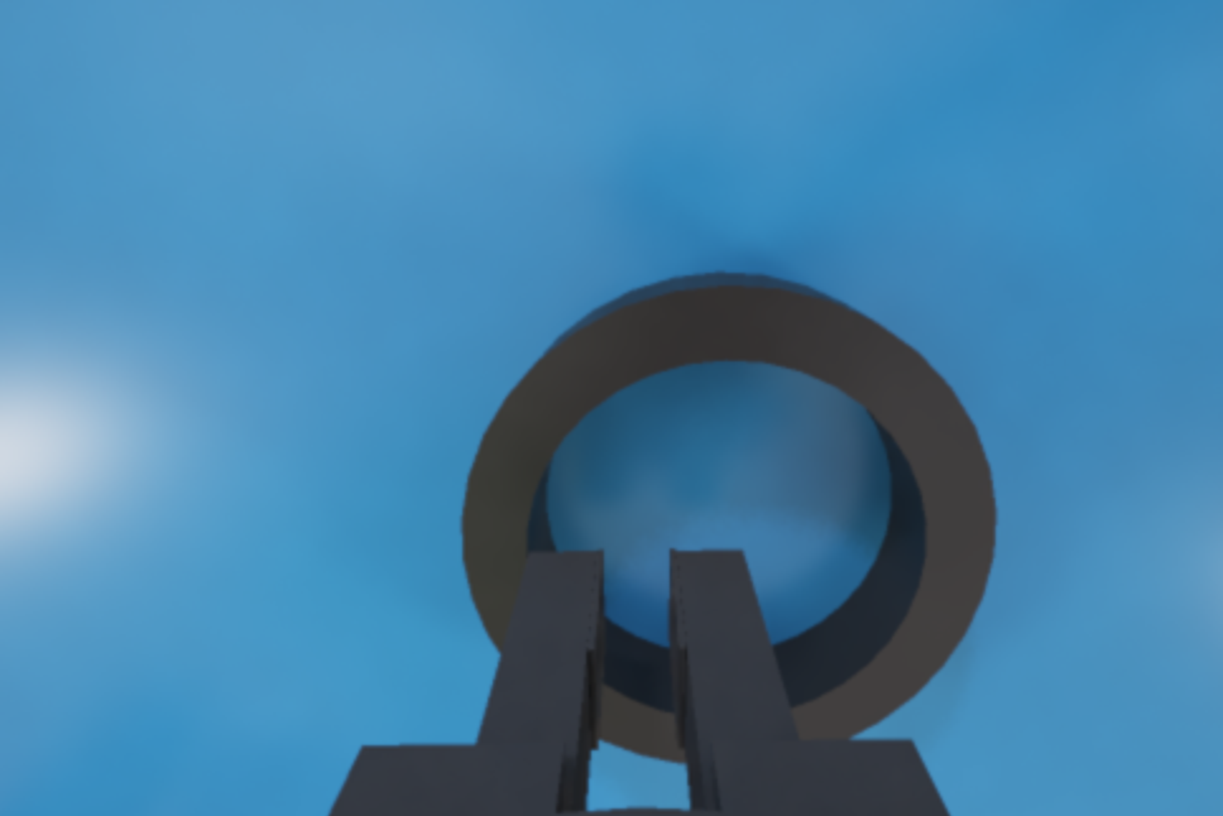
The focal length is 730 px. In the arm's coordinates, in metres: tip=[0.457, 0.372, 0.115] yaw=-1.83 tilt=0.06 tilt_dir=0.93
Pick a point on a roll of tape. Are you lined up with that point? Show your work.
Roll of tape: at (910, 559)
Where the gripper would land: (643, 523)
Gap right in the image ≈ 0.054 m
Gap up in the image ≈ 0.001 m
Image right, in the arm's axes = (cos(yaw), sin(yaw)) = (cos(-1.83), sin(-1.83)) = (-0.256, -0.967)
Image up, in the arm's axes = (-sin(yaw), cos(yaw)) = (0.967, -0.256)
Move = gap right × image right + gap up × image up = 0.054 × (-0.256, -0.967) + 0.001 × (0.967, -0.256) = (-0.013, -0.052) m
New position = tip + move = (0.457, 0.372) + (-0.013, -0.052) = (0.444, 0.320) m
Distance to move = √((-0.013)² + (-0.052)²) = 0.054 m
Lined up (within 0.02 m)? 0.054 ≥ 0.02, so no
